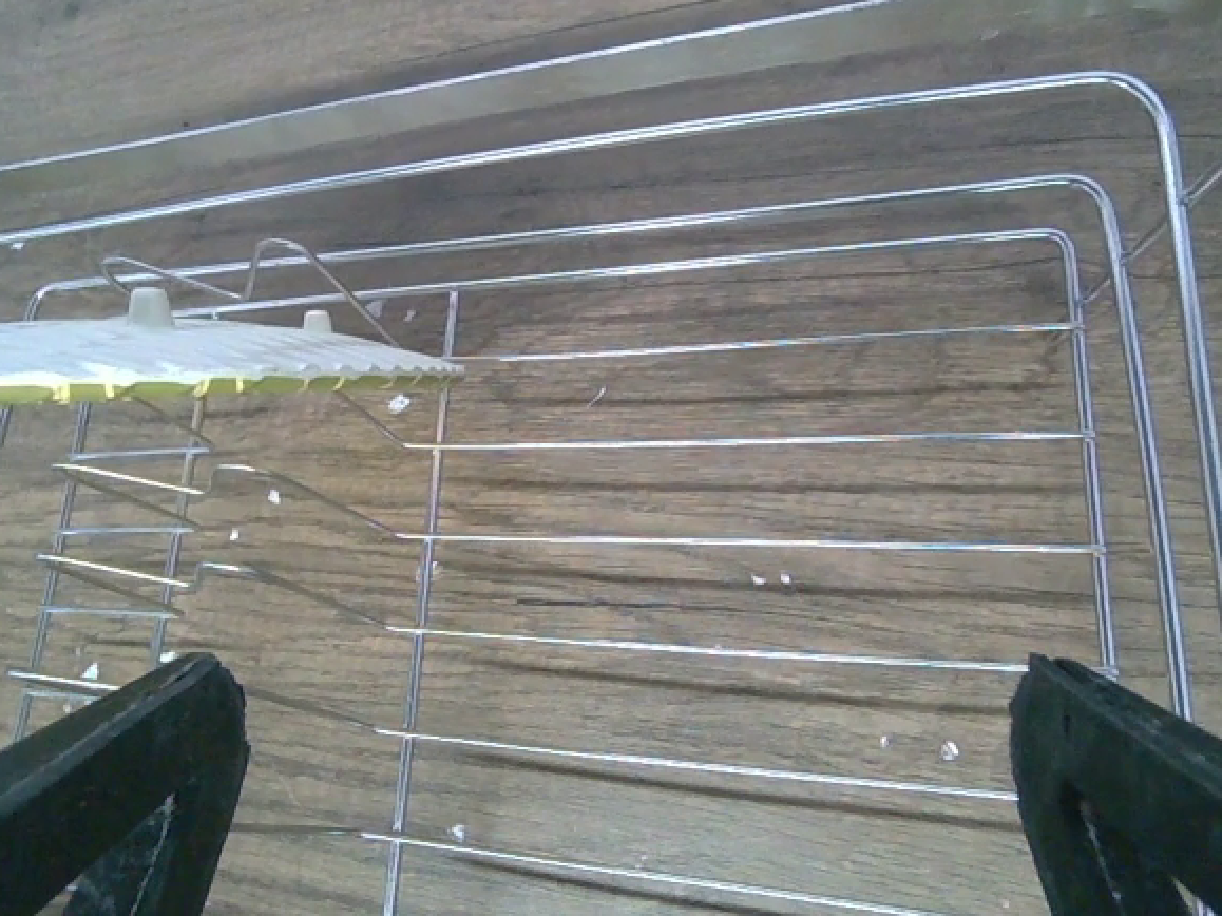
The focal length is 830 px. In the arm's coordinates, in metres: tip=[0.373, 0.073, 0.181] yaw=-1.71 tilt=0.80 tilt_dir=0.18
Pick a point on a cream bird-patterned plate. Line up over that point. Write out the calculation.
Cream bird-patterned plate: at (142, 355)
Going straight down, the gripper lands at: (796, 690)
Error right in the picture ≈ -0.103 m
Error up in the picture ≈ 0.061 m
Picture right, in the arm's axes = (cos(yaw), sin(yaw)) = (cos(-1.71), sin(-1.71)) = (-0.139, -0.990)
Picture up, in the arm's axes = (-sin(yaw), cos(yaw)) = (0.990, -0.139)
Move = error right × picture right + error up × picture up = -0.103 × (-0.139, -0.990) + 0.061 × (0.990, -0.139) = (0.075, 0.093) m
Target = tip + move = (0.373, 0.073) + (0.075, 0.093) = (0.448, 0.166) m
Distance to move = √(0.075² + 0.093²) = 0.119 m
Lined up before moving (within 0.02 m)? 0.119 ≥ 0.02, so no
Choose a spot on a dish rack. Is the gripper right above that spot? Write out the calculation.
Dish rack: at (648, 619)
Going straight down, the gripper lands at: (796, 690)
Error right in the picture ≈ -0.045 m
Error up in the picture ≈ 0.021 m
Picture right, in the arm's axes = (cos(yaw), sin(yaw)) = (cos(-1.71), sin(-1.71)) = (-0.139, -0.990)
Picture up, in the arm's axes = (-sin(yaw), cos(yaw)) = (0.990, -0.139)
Move = error right × picture right + error up × picture up = -0.045 × (-0.139, -0.990) + 0.021 × (0.990, -0.139) = (0.027, 0.042) m
Target = tip + move = (0.373, 0.073) + (0.027, 0.042) = (0.400, 0.115) m
Distance to move = √(0.027² + 0.042²) = 0.050 m
Lined up (within 0.02 m)? 0.050 ≥ 0.02, so no
